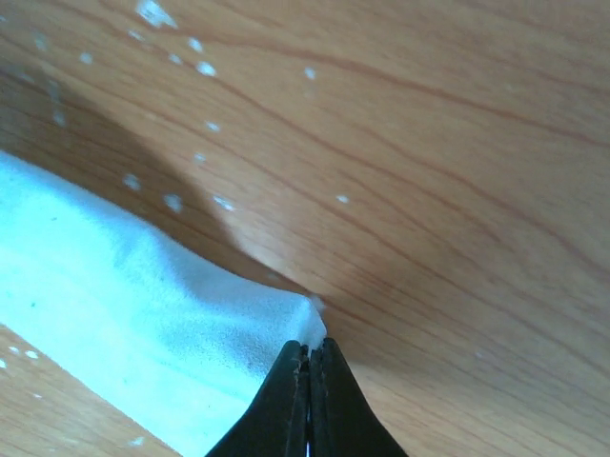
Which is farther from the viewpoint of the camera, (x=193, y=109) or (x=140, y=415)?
(x=140, y=415)

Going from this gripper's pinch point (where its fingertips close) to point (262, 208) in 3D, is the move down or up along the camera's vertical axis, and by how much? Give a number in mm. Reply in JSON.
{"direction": "up", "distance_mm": 37}

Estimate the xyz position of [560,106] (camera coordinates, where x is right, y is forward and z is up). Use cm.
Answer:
(5.2, 7.4, 2.4)

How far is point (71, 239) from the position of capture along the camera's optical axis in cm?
9.8

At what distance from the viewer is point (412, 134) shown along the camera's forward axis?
81mm

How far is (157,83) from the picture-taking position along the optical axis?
3.46 inches

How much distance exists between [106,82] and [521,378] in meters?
0.127

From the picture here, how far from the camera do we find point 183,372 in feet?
0.343

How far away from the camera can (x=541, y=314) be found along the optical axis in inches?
3.43

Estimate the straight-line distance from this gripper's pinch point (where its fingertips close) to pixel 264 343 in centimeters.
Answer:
1.2

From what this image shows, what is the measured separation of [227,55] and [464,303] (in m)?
0.080

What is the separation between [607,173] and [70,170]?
128 mm

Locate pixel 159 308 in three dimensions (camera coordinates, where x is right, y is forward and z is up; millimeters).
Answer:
(-39, 99, -22)

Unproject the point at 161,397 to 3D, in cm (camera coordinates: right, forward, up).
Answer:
(-4.3, 11.0, -5.1)

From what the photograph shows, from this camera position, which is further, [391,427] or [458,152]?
[391,427]

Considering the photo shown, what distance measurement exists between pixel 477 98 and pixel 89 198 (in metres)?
0.097

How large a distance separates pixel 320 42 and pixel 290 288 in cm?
5.9

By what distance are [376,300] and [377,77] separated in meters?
0.052

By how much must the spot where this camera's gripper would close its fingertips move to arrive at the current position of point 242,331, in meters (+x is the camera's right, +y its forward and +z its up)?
(-0.018, 0.002, 0.005)

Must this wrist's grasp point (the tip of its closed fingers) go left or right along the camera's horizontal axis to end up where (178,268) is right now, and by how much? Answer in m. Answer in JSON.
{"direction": "left", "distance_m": 0.034}

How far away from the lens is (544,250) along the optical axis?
8.3 cm

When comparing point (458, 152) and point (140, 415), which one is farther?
point (140, 415)

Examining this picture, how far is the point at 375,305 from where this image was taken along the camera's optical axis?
9.4cm

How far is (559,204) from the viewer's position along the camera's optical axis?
3.13 inches

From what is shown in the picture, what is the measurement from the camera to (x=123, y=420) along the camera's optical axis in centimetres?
12.2
